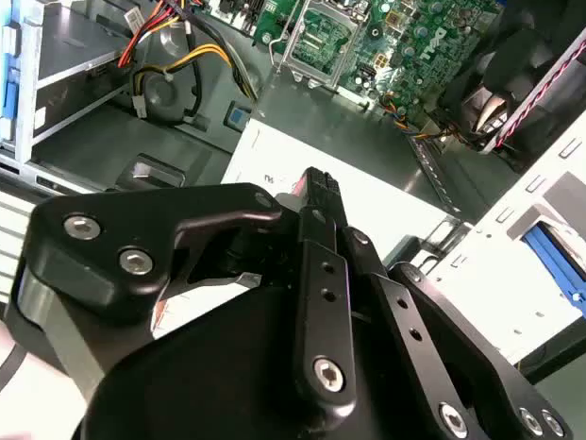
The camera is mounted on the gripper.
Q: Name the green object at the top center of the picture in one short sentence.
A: It is a computer circuit board.
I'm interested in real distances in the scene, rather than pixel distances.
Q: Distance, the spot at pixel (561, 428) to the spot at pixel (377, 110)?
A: Approximately 286mm
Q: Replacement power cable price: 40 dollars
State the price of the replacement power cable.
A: 40 dollars
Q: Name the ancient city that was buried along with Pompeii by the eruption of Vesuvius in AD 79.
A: Herculaneum
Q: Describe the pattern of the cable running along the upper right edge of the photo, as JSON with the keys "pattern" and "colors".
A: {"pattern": "twisted", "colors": ["red", "white"]}
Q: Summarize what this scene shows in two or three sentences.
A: A black mechanical gripper with bolted metal links reaches over an open desktop computer case. Inside the case are electronic parts, bundles of colored cables and bare metal panels. A white sheet or panel lies in the middle, partly hidden by the gripper.
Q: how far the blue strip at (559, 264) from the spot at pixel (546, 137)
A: Approximately 186mm
